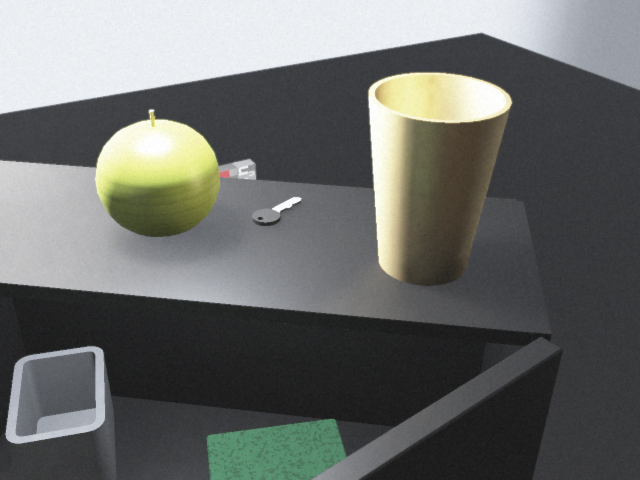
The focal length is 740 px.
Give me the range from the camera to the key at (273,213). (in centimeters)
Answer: ~50 centimetres
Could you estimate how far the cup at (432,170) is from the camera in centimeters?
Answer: ~38 centimetres
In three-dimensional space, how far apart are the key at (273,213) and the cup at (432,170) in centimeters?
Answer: ~15 centimetres
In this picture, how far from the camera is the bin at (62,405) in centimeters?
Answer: ~65 centimetres
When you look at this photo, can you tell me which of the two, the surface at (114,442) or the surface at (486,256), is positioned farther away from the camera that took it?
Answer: the surface at (114,442)
